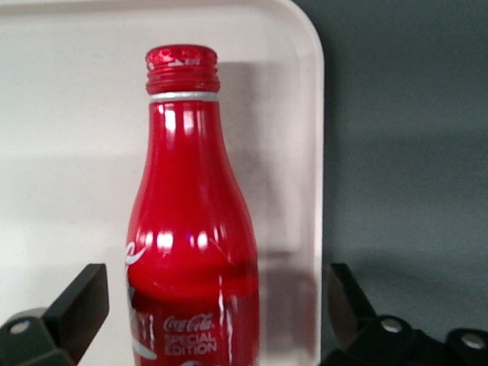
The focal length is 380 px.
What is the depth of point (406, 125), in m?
0.171
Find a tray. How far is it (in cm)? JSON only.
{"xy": [35, 100], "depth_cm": 19.0}
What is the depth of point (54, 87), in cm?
18.9
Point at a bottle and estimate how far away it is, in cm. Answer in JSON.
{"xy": [190, 252], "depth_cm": 13.5}
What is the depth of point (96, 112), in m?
0.187
